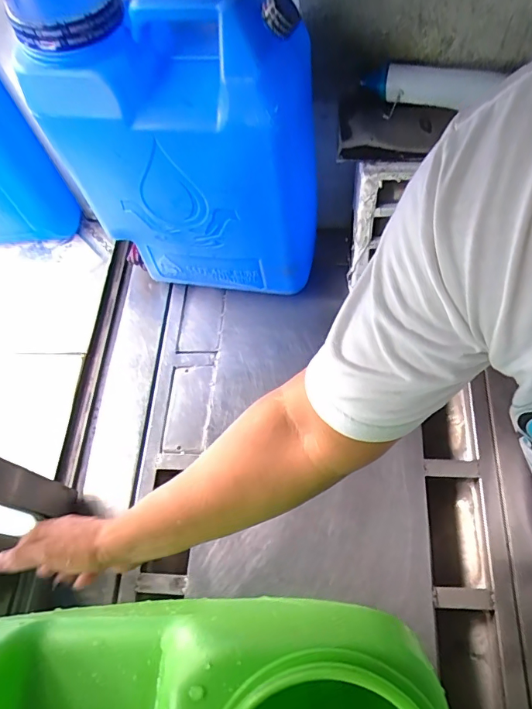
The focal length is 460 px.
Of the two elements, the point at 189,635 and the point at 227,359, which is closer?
the point at 189,635

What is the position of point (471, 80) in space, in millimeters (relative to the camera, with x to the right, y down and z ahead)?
(278, -367, 635)

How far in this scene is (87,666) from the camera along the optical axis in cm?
27.3

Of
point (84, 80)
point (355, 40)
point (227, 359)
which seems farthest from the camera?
point (227, 359)

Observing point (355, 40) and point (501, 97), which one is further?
point (355, 40)

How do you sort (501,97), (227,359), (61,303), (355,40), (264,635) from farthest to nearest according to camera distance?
(61,303) → (227,359) → (355,40) → (264,635) → (501,97)

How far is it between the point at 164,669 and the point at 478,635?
1.677ft

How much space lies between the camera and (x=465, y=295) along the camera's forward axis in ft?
0.780

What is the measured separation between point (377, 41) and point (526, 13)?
18.3 cm

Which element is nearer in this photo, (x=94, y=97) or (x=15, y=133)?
(x=94, y=97)

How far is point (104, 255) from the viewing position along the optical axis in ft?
3.163

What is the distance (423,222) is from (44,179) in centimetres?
86.9

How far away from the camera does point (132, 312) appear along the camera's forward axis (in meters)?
0.884

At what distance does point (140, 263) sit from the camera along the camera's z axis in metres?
0.871

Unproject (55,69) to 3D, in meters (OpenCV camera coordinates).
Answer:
(-0.239, -0.324, 0.571)

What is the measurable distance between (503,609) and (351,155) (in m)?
0.635

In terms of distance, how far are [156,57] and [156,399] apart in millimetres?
475

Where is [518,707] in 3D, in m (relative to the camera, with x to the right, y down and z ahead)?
(0.307, 0.430, 0.511)

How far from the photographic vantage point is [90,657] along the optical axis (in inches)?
10.89

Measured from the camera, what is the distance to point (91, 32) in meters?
0.548

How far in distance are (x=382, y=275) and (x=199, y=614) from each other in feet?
0.816

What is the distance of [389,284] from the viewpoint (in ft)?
0.924

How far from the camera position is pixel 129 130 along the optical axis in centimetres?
59.0
